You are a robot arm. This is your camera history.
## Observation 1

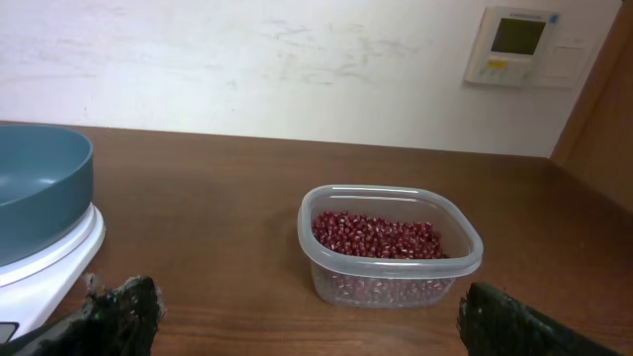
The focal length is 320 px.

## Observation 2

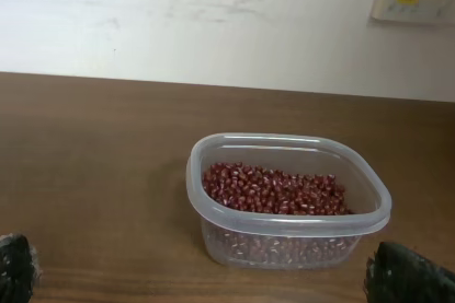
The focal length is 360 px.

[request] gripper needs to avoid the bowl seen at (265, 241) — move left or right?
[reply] Left
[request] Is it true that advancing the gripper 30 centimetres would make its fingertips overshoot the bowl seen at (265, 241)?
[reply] Yes
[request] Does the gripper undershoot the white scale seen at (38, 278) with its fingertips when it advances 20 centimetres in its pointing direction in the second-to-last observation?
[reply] No
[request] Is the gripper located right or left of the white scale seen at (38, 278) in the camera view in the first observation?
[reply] Right
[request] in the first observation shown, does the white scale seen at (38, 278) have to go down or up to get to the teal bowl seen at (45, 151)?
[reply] Up
